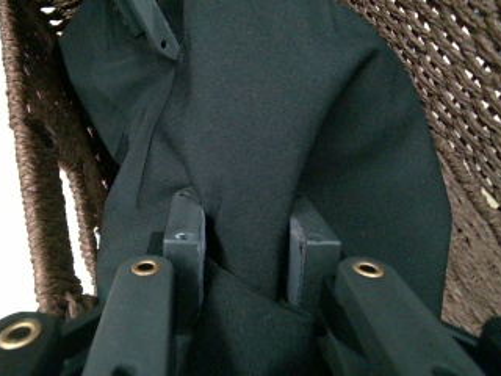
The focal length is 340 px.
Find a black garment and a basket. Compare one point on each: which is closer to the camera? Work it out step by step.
Black garment: pixel (281, 113), depth: about 9.0 cm
Basket: pixel (462, 43), depth: about 21.0 cm
Comparison: 9.0 < 21.0
Closer to the camera: black garment
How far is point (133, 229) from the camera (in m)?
0.123
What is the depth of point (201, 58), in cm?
10.2
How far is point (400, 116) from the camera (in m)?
0.111
